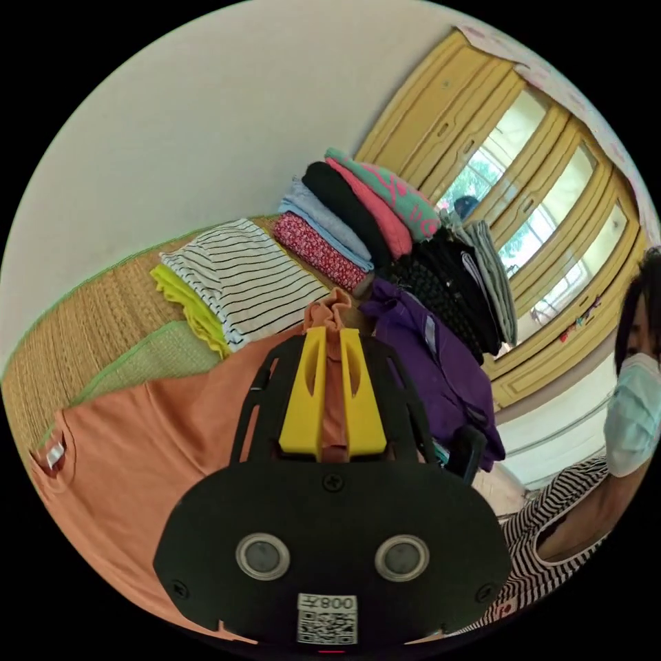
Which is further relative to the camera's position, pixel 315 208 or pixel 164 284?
pixel 315 208

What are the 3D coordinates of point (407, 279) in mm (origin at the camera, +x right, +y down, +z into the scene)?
(250, -190, 601)

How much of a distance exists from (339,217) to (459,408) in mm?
645

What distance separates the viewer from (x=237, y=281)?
1.302ft

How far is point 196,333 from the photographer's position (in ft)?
1.100

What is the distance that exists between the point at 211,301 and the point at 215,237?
0.230 metres

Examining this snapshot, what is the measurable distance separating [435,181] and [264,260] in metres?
0.964

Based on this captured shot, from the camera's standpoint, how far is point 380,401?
0.078m

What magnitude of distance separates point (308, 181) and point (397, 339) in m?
0.581

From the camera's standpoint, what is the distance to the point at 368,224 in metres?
0.557

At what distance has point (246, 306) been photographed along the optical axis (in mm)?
376

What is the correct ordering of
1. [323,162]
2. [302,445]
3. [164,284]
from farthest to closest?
1. [323,162]
2. [164,284]
3. [302,445]

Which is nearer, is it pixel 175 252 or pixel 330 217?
pixel 175 252

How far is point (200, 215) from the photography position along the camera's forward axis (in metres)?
0.470

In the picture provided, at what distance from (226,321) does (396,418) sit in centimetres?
35.1

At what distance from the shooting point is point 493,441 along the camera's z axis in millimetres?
329

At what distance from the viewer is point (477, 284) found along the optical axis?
1.731 ft

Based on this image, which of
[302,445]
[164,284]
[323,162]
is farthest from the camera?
[323,162]

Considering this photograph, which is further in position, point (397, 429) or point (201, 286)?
point (201, 286)

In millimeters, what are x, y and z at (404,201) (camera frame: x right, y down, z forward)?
(232, -437, 514)

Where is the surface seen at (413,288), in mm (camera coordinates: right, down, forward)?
(265, -156, 594)

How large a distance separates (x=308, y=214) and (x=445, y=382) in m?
0.623

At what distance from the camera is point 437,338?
43.9 centimetres
